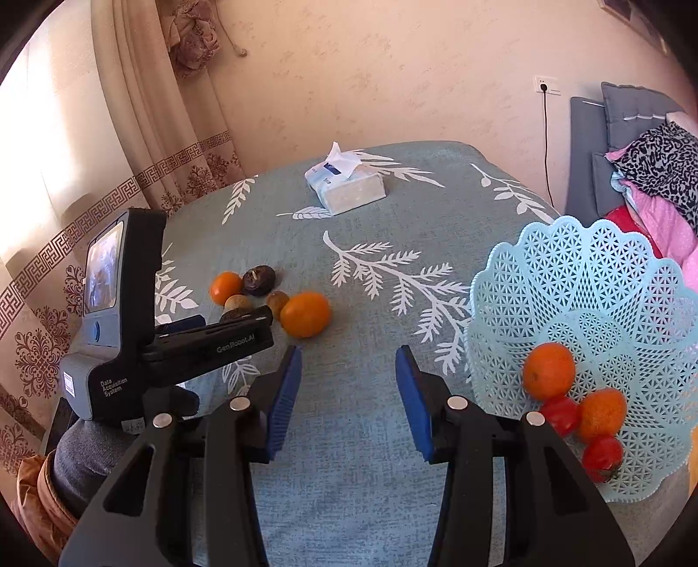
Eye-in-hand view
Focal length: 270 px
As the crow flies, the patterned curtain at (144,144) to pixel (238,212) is 42.1 centimetres.
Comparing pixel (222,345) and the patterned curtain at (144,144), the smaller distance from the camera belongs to pixel (222,345).
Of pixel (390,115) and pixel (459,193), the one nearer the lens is pixel (459,193).
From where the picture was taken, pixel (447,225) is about 30.1 centimetres away.
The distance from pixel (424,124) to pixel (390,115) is 15.4 centimetres.
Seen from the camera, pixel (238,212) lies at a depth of 48.7 centimetres.
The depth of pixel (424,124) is 97.1 centimetres.
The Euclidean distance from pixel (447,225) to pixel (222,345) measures 27.2 centimetres.
